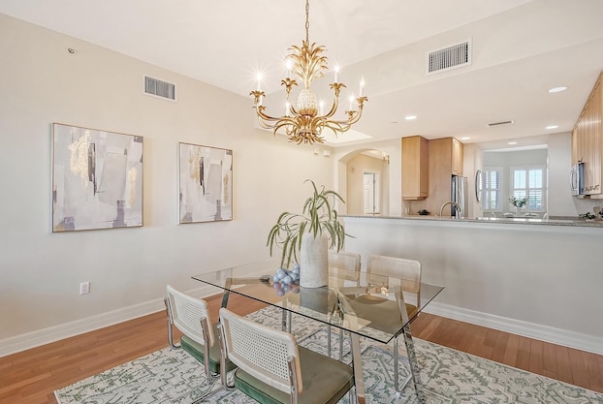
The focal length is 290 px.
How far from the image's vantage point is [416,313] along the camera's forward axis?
5.66 ft

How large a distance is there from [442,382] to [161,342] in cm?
240

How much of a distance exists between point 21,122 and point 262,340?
2.95 meters

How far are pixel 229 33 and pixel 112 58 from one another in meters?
1.36

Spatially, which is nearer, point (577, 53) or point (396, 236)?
point (577, 53)

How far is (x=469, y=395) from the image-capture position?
1936 millimetres

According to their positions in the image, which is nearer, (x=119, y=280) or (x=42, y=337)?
(x=42, y=337)

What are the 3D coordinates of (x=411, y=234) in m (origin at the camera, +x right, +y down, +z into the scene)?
(1.33, 0.40, 3.52)

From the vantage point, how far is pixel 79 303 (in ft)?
9.44

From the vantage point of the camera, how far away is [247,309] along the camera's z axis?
11.3 ft

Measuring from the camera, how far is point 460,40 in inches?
103

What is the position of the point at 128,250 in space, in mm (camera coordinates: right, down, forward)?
(-1926, 540, 3225)

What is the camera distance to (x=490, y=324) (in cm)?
296

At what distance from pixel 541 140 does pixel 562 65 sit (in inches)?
149

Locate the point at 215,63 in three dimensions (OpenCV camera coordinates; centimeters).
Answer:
(-99, -160, 337)

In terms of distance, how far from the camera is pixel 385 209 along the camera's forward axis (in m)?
8.43

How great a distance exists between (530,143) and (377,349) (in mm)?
5553

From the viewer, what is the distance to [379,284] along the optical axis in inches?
85.3

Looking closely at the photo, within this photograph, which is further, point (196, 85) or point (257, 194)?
point (257, 194)

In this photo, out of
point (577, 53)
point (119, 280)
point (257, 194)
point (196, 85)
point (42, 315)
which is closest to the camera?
point (577, 53)

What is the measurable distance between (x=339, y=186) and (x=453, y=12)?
4.29 metres

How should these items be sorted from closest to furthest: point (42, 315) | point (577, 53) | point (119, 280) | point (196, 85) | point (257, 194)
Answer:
1. point (577, 53)
2. point (42, 315)
3. point (119, 280)
4. point (196, 85)
5. point (257, 194)

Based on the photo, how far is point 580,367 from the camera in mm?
2247
